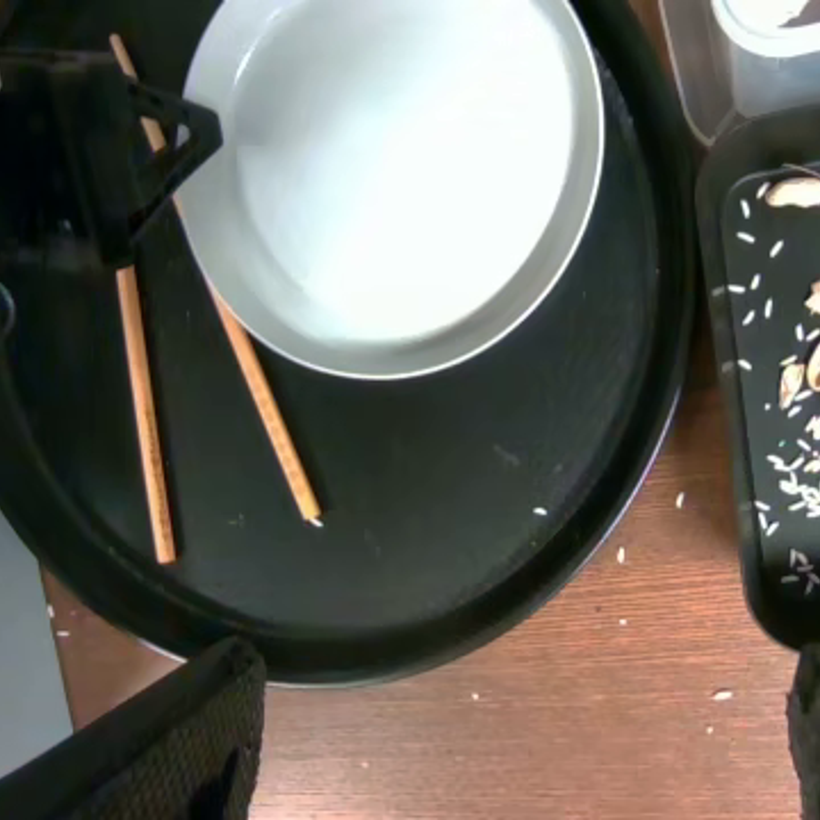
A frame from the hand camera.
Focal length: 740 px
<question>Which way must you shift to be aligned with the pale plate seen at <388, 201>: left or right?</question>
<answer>Left.</answer>
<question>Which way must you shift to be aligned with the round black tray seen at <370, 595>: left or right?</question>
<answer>Left.</answer>
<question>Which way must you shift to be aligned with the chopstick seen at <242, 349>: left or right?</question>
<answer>Left.</answer>
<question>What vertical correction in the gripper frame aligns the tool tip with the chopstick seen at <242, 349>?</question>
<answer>Down by 0.04 m.</answer>
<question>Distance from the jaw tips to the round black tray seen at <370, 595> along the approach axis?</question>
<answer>0.20 m.</answer>
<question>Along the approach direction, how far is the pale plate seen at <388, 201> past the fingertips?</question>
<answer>0.26 m.</answer>
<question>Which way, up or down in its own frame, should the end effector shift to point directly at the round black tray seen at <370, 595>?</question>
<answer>Down.</answer>
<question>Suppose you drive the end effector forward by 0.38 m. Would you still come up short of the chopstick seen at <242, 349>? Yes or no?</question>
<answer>No.</answer>
